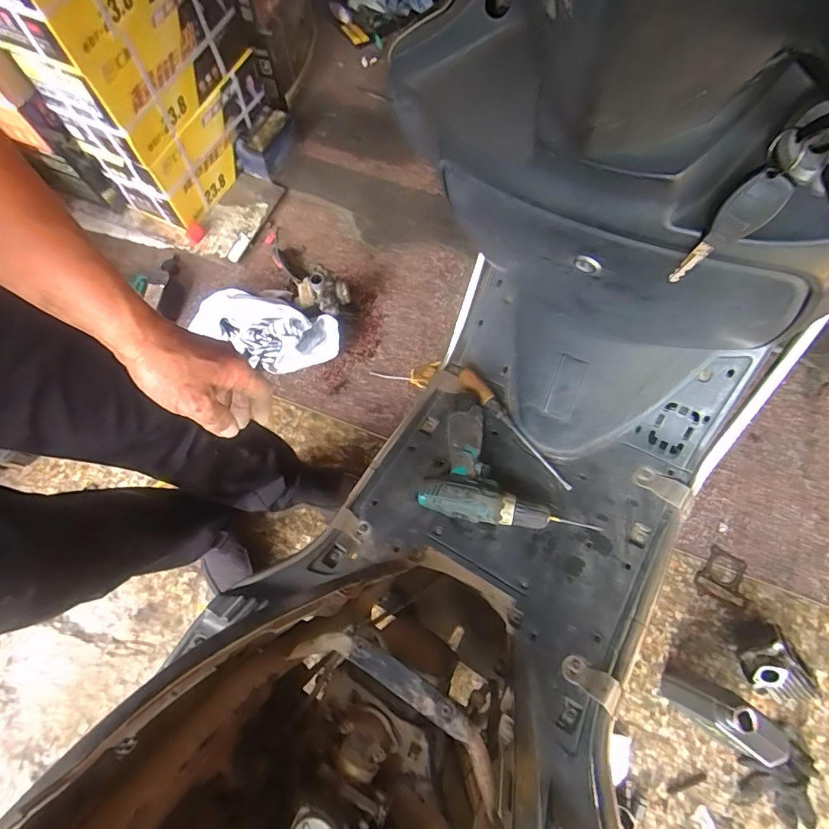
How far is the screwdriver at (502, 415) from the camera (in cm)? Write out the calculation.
Edge pixels: (457, 372), (571, 487)
Real size across the line of sight ≈ 26.0 cm
Size in the image = √((571 - 457)² + (487 - 372)²) = 162 px
Focal length ≈ 480 px
Depth = focal length × real size / size in the image = 480 × 26.0 / 162 = 77.0 cm
